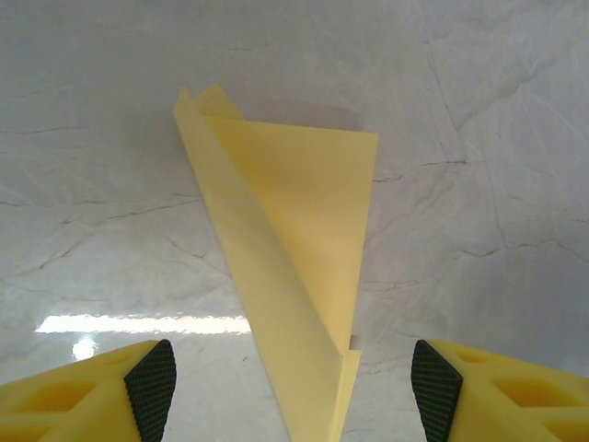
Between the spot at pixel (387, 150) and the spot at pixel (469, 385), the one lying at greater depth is the spot at pixel (387, 150).
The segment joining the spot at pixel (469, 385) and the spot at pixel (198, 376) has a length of 12.3 cm.
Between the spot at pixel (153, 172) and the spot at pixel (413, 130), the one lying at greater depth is the spot at pixel (413, 130).
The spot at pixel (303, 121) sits 14.6 cm from the camera.
